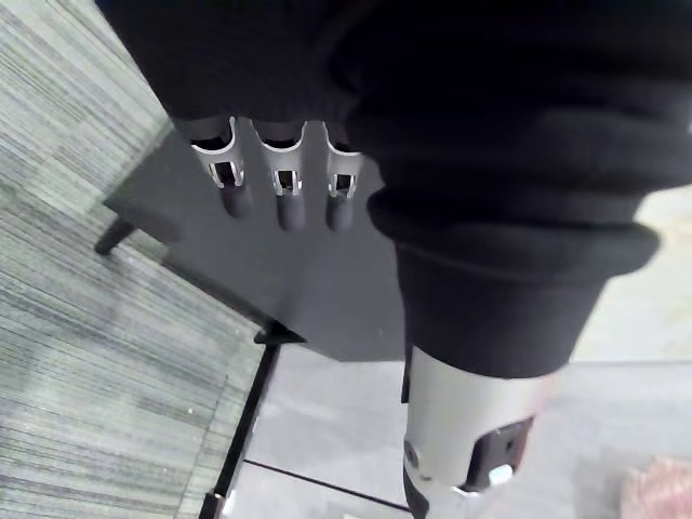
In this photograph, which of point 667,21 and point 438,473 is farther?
point 438,473

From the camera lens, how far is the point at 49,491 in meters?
0.48

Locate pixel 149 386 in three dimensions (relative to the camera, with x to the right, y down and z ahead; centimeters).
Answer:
(-37.4, 21.3, 60.0)

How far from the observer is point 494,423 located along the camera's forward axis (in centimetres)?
7.2

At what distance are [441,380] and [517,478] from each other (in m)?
0.43

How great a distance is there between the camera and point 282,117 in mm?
61

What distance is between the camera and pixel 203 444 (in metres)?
0.67

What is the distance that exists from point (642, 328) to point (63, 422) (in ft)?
2.67

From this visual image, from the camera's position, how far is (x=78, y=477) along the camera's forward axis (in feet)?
1.67

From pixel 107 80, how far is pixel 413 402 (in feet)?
2.50

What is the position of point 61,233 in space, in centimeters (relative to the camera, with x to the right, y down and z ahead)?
(-46.5, -5.9, 52.0)

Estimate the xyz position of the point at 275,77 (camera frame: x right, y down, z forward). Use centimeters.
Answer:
(-1.3, -3.1, 5.3)

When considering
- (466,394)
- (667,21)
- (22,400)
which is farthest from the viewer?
(22,400)

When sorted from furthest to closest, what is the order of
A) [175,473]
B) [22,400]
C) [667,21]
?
[175,473]
[22,400]
[667,21]

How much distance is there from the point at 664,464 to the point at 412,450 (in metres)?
0.38

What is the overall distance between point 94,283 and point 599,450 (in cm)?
75.0

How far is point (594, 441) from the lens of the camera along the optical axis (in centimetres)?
36.4

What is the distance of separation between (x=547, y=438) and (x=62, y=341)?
2.312 feet

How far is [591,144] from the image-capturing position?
0.04m

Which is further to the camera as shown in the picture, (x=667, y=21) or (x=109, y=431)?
(x=109, y=431)

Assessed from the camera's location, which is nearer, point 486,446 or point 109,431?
point 486,446

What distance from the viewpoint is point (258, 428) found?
28.36 inches

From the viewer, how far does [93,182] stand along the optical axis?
0.55m
